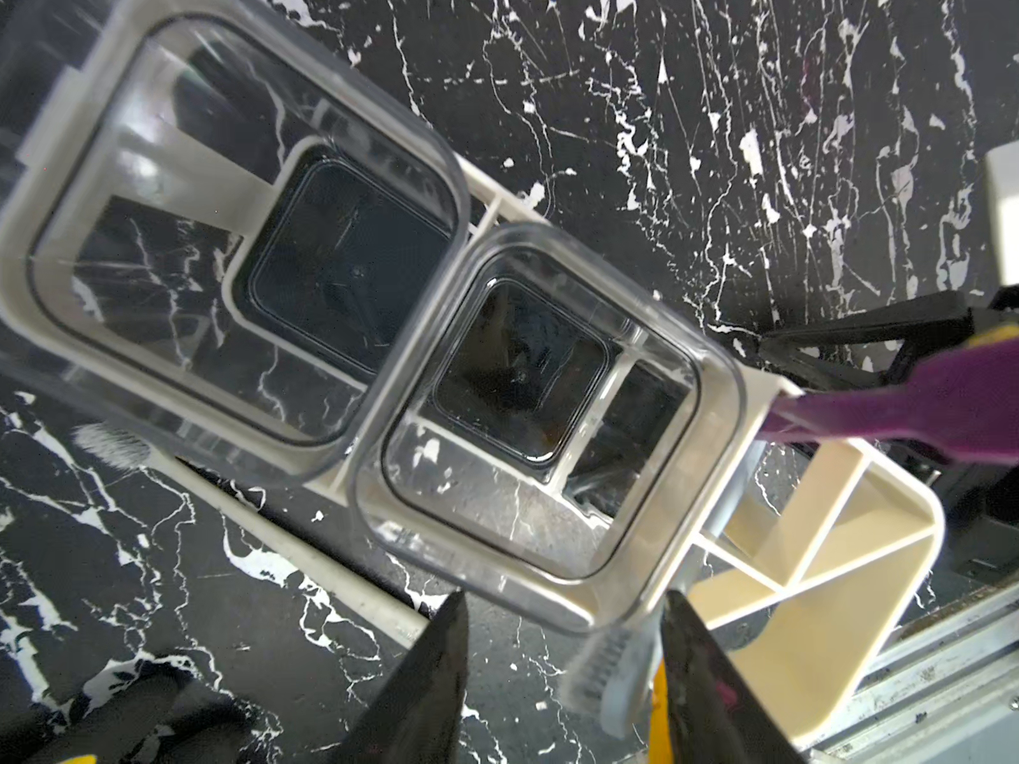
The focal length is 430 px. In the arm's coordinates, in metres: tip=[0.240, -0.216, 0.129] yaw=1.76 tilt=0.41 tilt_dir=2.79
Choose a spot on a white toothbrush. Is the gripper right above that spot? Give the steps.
White toothbrush: at (112, 444)
Where the gripper would land: (518, 457)
Offset right in the image: about -0.154 m
Offset up in the image: about 0.017 m
Image right, in the arm's axes = (cos(yaw), sin(yaw)) = (cos(1.76), sin(1.76)) = (-0.188, 0.982)
Image up, in the arm's axes = (-sin(yaw), cos(yaw)) = (-0.982, -0.188)
Move = offset right * image right + offset up * image up = -0.154 * (-0.188, 0.982) + 0.017 * (-0.982, -0.188) = (0.012, -0.154) m
New position = tip + move = (0.240, -0.216) + (0.012, -0.154) = (0.252, -0.370) m
Length of the move = sqrt(0.012^2 + (-0.154)^2) = 0.154 m
Lined up (within 0.02 m)? 0.154 >= 0.02, so no
